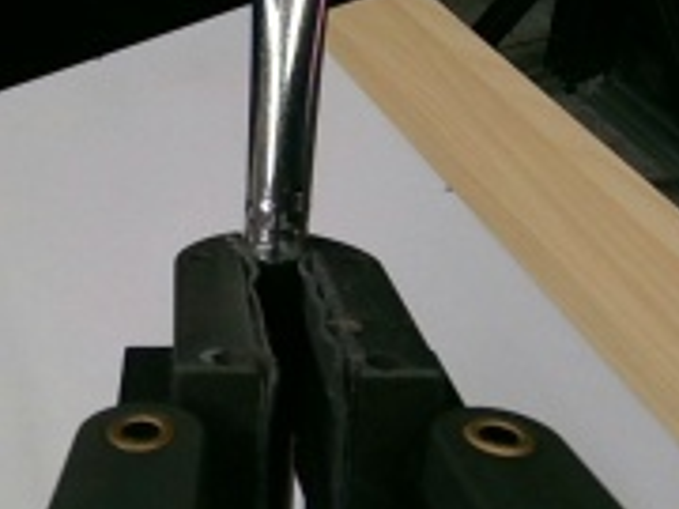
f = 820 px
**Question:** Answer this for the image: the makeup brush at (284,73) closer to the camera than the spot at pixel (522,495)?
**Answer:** no

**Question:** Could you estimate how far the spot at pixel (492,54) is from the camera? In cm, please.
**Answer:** about 52 centimeters

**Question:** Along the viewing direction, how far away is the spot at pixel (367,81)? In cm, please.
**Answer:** about 51 centimeters

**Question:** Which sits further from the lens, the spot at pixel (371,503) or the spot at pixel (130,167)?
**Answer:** the spot at pixel (130,167)

